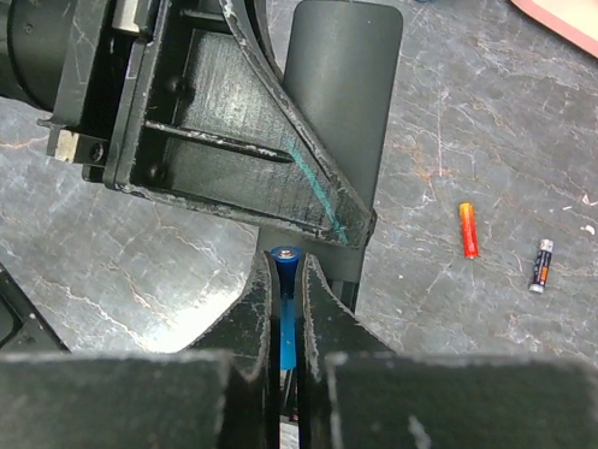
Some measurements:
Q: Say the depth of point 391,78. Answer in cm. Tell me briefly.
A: That's 15.8 centimeters.
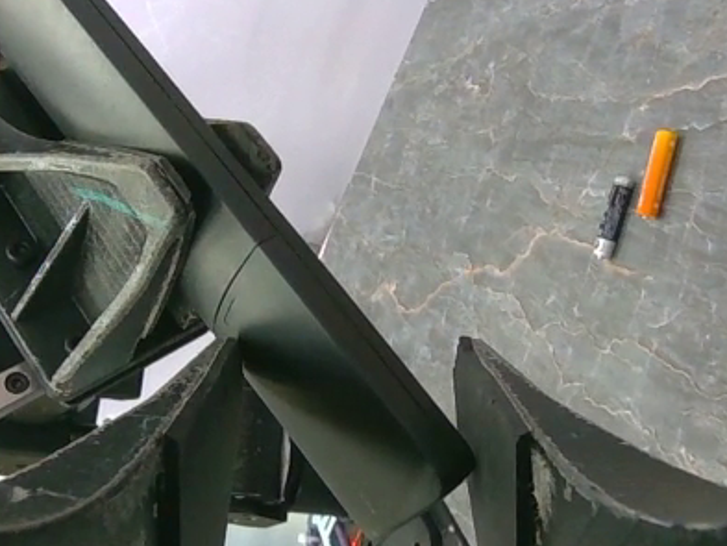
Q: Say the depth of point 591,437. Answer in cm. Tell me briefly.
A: That's 9.4 centimeters.
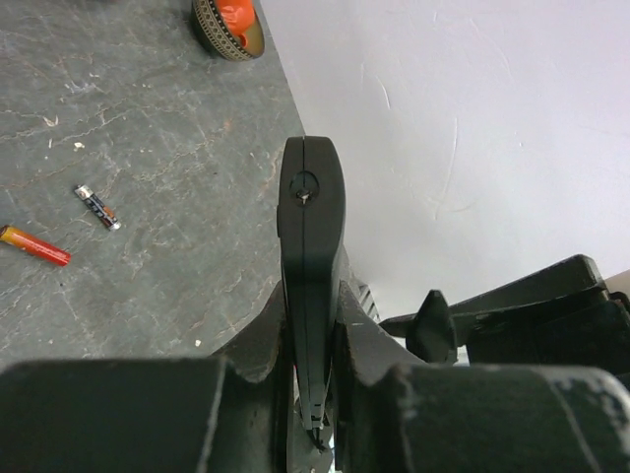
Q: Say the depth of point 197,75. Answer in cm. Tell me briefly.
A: That's 48.5 centimeters.
